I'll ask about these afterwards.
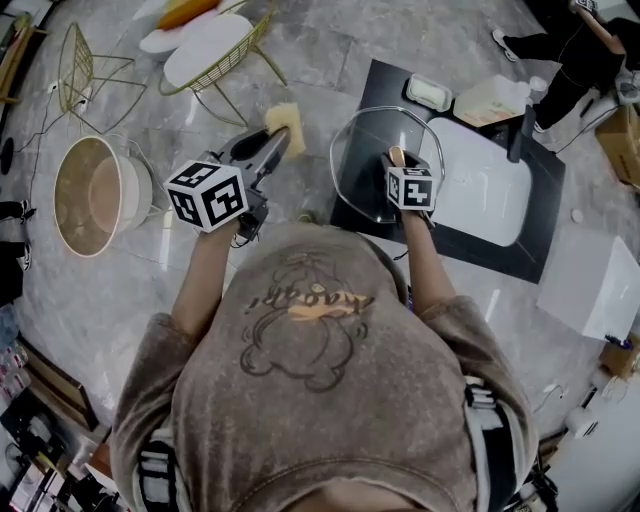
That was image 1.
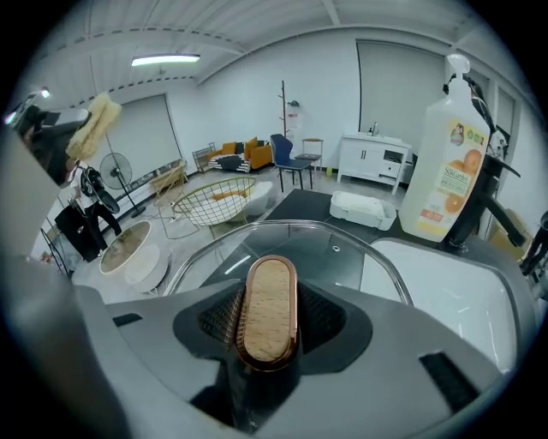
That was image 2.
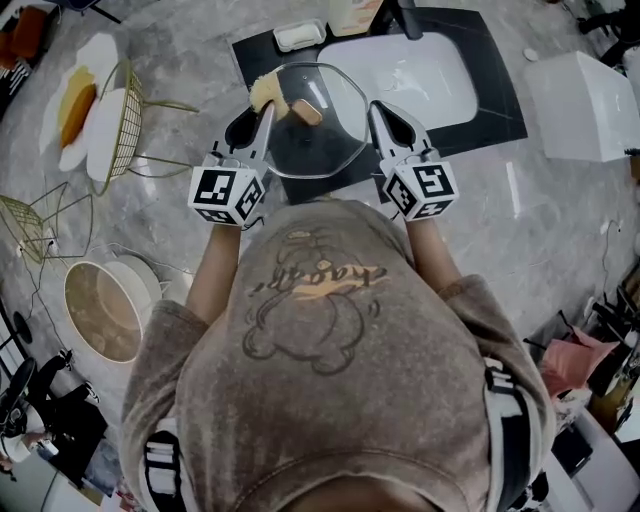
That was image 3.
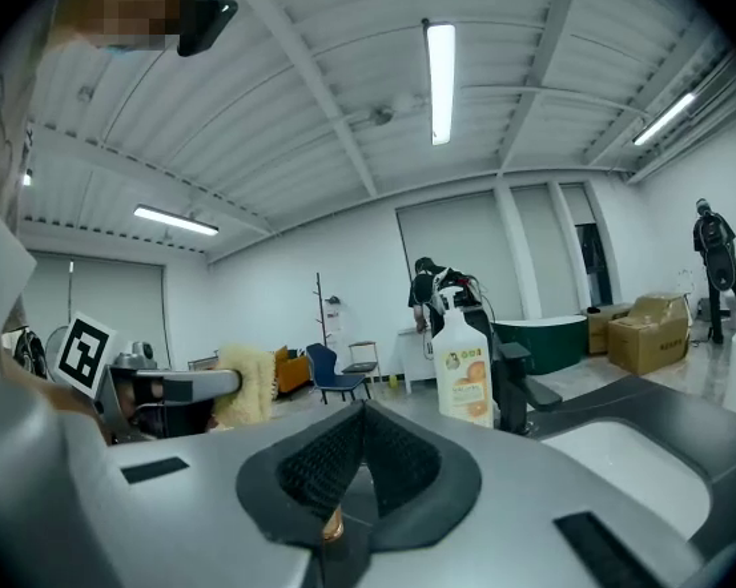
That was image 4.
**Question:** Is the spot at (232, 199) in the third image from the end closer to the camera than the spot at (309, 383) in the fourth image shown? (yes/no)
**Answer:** Yes

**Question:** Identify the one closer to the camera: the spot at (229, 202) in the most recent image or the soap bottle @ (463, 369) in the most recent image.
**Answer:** The soap bottle @ (463, 369) in the most recent image

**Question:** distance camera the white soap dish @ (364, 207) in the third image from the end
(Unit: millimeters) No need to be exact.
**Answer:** 205 millimetres

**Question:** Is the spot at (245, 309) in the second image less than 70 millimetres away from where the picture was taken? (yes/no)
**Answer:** No

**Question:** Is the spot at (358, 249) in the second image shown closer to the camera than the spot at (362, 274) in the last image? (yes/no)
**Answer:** Yes

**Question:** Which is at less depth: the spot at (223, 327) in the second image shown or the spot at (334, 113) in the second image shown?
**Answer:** The spot at (223, 327) in the second image shown

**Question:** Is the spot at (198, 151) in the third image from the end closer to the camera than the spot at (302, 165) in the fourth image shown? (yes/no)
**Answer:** No

